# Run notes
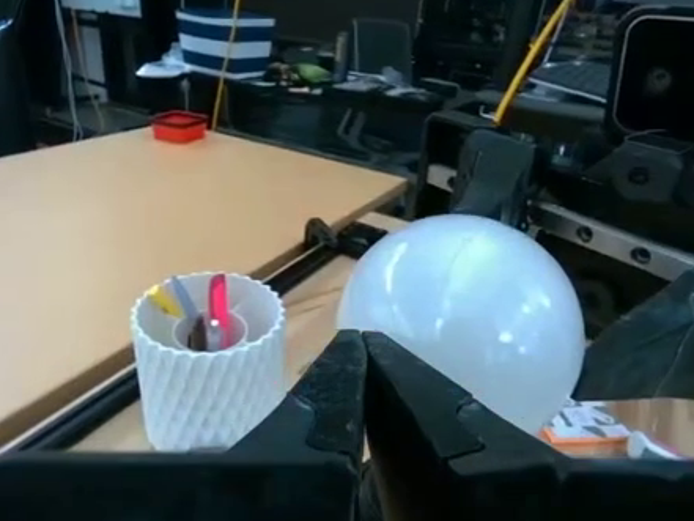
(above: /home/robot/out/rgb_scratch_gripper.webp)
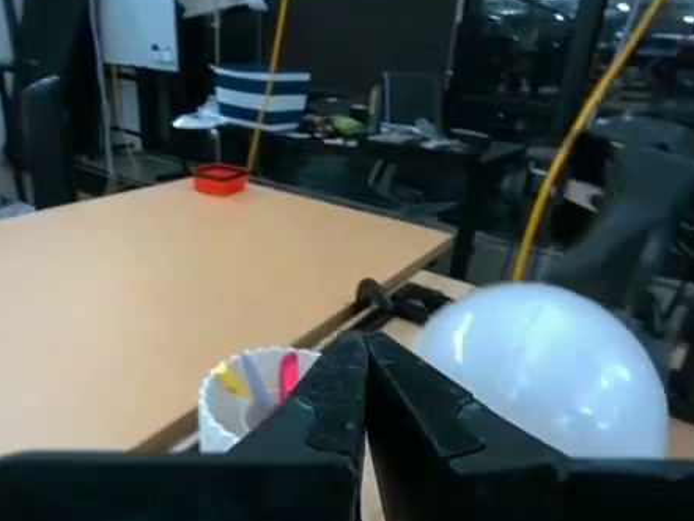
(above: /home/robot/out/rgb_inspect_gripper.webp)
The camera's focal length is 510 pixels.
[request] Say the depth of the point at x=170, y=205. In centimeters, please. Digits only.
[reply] 112.1
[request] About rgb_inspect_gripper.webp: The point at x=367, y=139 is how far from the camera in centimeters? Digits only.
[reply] 207.4
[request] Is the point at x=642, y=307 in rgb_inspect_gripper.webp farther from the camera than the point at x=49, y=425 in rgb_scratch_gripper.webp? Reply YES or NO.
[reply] NO
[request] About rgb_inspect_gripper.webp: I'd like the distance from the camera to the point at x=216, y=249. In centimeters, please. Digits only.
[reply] 90.7
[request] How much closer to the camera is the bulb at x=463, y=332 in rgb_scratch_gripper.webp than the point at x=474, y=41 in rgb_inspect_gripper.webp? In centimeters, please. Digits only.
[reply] 297.5
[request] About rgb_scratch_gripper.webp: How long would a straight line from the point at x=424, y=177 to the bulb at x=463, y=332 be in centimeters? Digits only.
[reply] 14.2
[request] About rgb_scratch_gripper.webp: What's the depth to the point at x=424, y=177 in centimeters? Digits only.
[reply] 24.5
